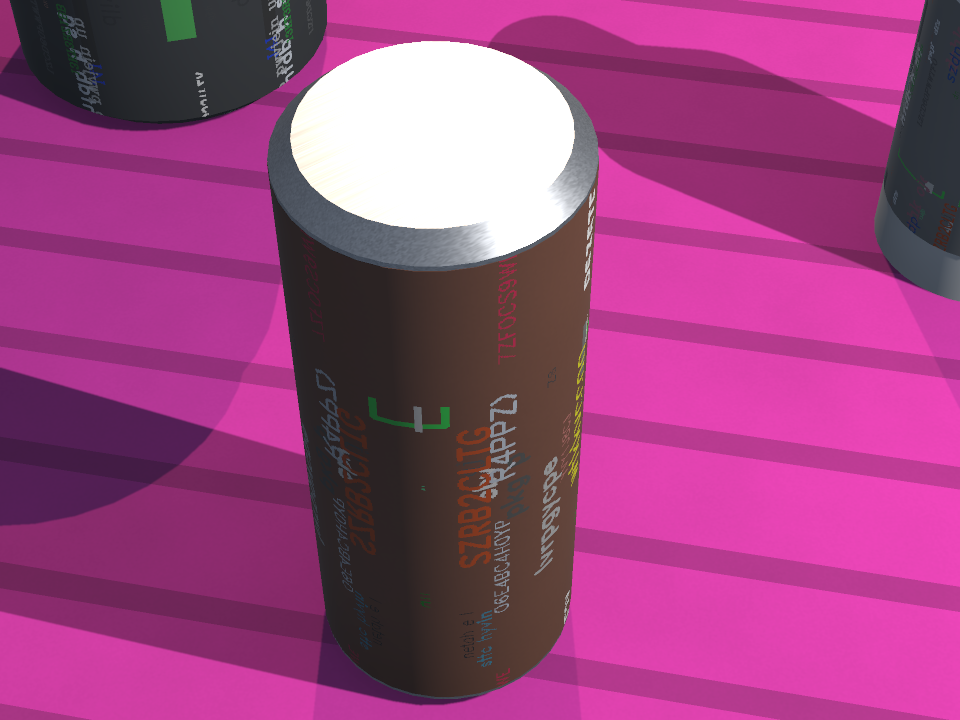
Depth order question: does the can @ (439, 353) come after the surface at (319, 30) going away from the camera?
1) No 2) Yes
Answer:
1
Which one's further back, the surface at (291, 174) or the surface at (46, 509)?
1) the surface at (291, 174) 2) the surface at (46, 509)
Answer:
2
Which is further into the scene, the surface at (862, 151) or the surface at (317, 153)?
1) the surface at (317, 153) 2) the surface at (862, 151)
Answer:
2
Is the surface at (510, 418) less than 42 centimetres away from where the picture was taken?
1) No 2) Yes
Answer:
2
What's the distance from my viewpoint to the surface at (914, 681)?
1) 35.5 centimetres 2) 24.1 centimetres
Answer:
1
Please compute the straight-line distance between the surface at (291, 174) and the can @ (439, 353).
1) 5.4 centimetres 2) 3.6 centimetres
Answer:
2
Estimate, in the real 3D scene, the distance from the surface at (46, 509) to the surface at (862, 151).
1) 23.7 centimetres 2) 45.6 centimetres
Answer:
1
